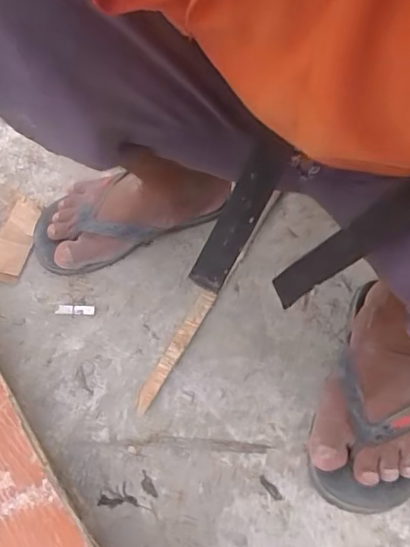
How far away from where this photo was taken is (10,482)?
1.226 feet

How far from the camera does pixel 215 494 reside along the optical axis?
472 millimetres

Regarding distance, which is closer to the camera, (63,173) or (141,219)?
(141,219)

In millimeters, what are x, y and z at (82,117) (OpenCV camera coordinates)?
(-71, -90, 299)

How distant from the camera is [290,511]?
1.555 ft

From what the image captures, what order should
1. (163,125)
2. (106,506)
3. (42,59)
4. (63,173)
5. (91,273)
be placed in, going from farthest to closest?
(63,173), (91,273), (106,506), (163,125), (42,59)

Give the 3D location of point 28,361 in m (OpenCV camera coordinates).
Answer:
(-0.176, 0.088, 0.509)

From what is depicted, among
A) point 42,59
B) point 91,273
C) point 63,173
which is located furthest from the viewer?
point 63,173

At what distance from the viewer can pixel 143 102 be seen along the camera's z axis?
319mm

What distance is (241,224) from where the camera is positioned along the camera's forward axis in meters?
0.356

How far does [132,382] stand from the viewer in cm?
51.3

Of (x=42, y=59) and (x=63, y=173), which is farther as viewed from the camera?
(x=63, y=173)

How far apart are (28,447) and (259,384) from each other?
238 millimetres

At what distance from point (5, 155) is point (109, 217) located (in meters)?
0.195

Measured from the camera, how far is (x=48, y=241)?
565mm

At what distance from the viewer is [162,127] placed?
0.343m

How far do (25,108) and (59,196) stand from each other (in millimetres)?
344

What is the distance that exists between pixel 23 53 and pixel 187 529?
0.389m

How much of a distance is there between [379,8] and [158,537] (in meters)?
0.422

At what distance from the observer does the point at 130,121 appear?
1.064 ft

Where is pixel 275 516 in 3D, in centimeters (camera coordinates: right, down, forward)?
(5.9, 21.0, 47.0)

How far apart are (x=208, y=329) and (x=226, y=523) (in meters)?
0.185

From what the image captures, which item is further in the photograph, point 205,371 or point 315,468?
point 205,371
